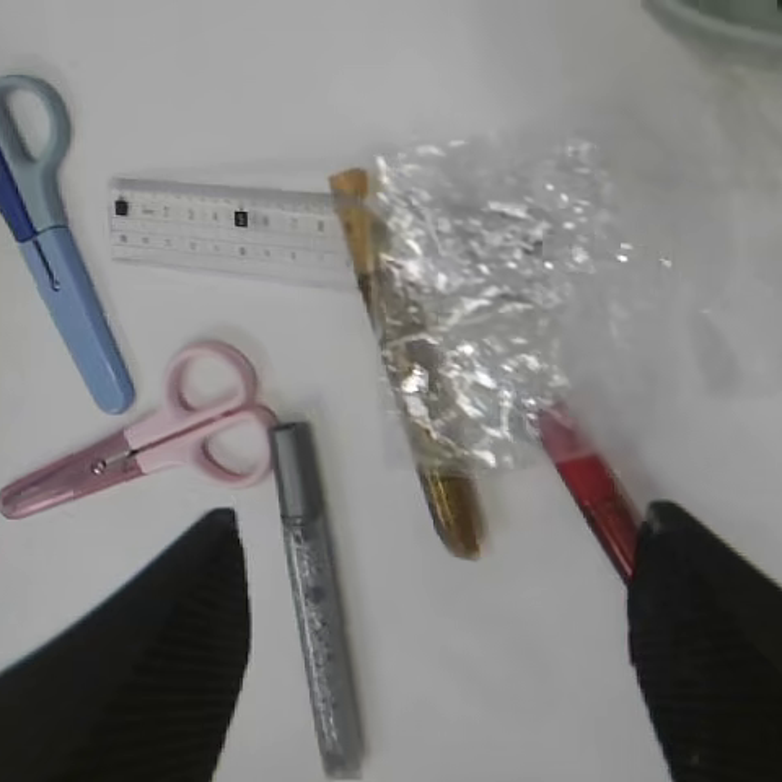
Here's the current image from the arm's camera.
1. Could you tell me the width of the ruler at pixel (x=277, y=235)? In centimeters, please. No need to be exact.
It measures about 3 cm.
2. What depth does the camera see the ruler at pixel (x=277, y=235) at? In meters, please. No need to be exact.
It's about 0.26 m away.
